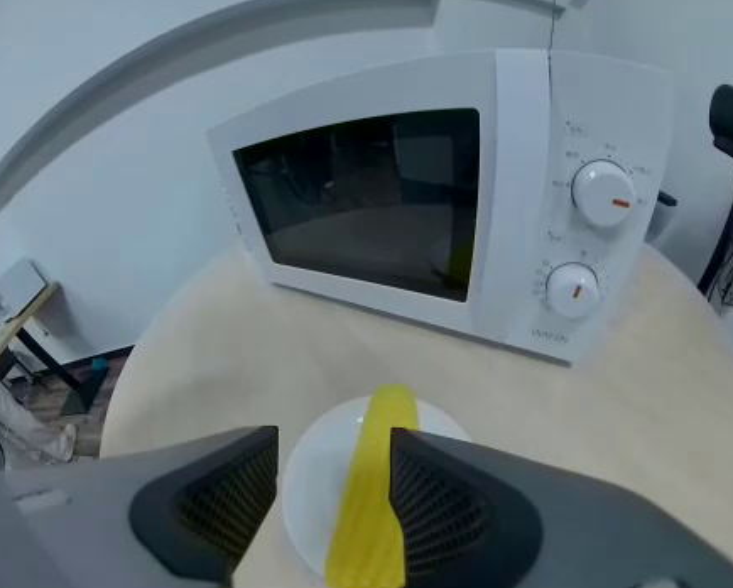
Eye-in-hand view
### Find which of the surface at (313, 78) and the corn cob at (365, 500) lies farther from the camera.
Looks like the surface at (313, 78).

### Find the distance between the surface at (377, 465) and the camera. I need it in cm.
I'd say 15.3 centimeters.

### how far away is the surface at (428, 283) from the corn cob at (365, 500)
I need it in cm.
Somewhere around 19.4 centimeters.

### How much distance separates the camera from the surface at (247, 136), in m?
Maybe 0.236 meters.

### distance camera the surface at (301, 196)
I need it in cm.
It's about 26.4 centimeters away.

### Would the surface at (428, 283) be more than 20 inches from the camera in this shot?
no

